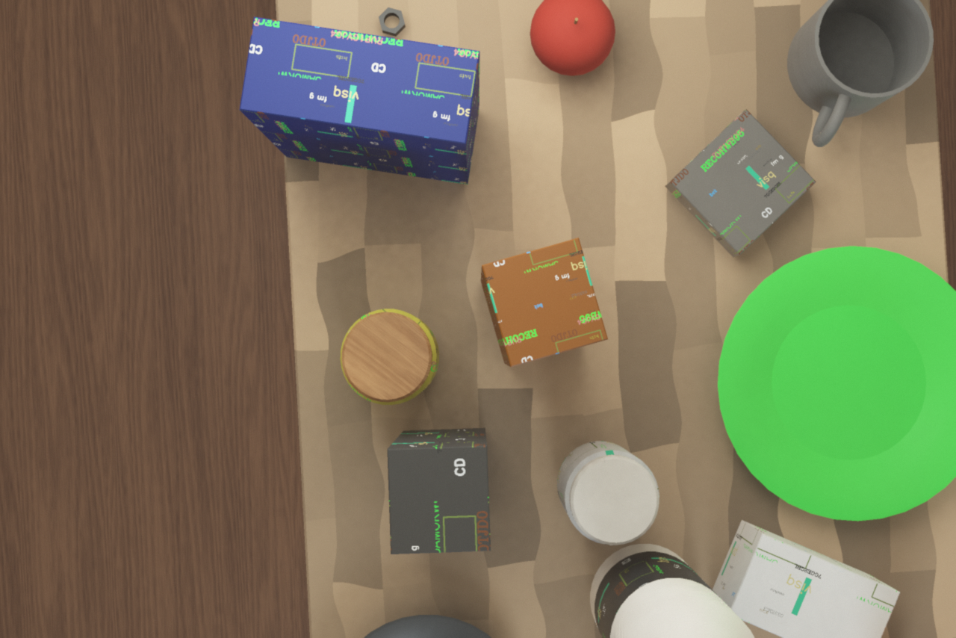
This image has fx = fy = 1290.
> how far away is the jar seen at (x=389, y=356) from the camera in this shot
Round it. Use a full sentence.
Seen from the camera, the jar seen at (x=389, y=356) lies at a depth of 94 centimeters.
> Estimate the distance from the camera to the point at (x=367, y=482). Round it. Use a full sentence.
The point at (x=367, y=482) has a depth from the camera of 104 centimeters.
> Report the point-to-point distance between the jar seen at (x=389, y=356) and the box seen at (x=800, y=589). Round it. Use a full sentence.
A straight line from the jar seen at (x=389, y=356) to the box seen at (x=800, y=589) would be 35 centimeters long.
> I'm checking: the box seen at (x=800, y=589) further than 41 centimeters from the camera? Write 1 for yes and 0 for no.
1
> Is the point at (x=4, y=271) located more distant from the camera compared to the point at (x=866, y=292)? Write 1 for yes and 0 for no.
1
